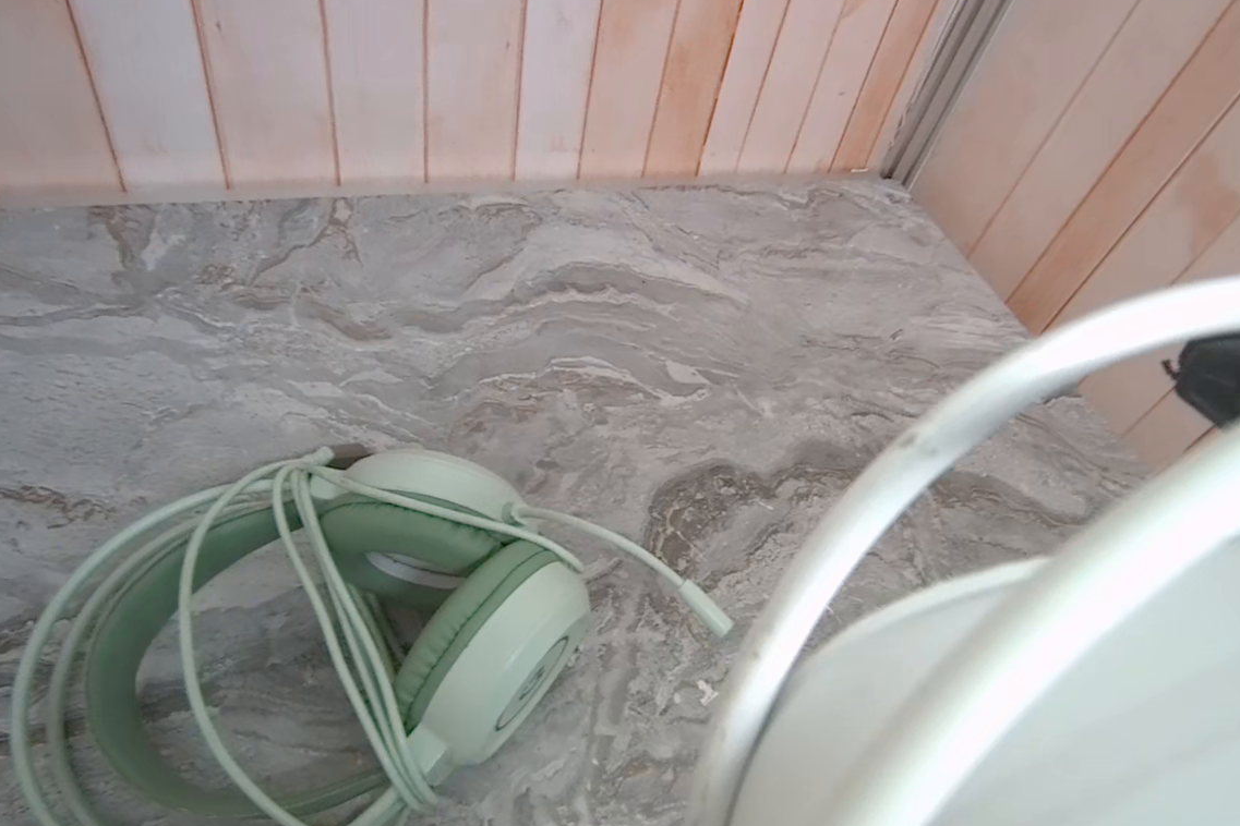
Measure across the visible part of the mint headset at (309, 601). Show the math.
True size ≈ 16.9 cm
Edges: (235, 481), (435, 803)
Apparent size = √((435 - 235)² + (803 - 481)²) = 379 px
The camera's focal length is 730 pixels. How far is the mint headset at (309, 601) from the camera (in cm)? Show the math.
Distance = focal length × true size / apparent size = 730 × 16.9 / 379 = 32.6 cm
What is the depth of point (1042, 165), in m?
0.777
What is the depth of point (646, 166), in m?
0.737
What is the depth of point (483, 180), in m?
0.652
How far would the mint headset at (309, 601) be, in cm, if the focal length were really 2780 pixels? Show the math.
Distance = focal length × true size / apparent size = 2780 × 16.9 / 379 = 124.0 cm
